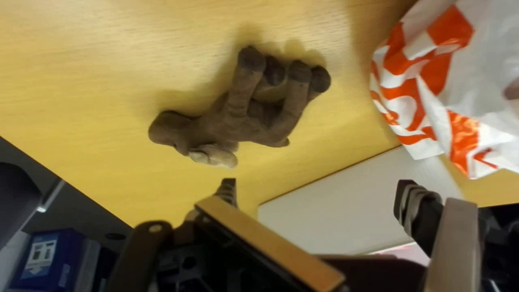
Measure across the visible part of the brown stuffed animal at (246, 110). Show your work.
Actual size: about 19.0 cm
Opposite edges: (188, 157), (306, 64)
Apparent size = sqrt((306 - 188)^2 + (157 - 64)^2) = 150 px
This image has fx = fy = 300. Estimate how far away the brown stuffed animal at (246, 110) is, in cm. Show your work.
Depth = focal length * actual size / apparent size = 300 * 19.0 / 150 = 38.0 cm
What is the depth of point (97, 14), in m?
0.295
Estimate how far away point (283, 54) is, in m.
0.346
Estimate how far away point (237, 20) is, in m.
0.308
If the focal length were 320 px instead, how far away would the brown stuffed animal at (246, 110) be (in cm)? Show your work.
Depth = focal length * actual size / apparent size = 320 * 19.0 / 150 = 40.5 cm
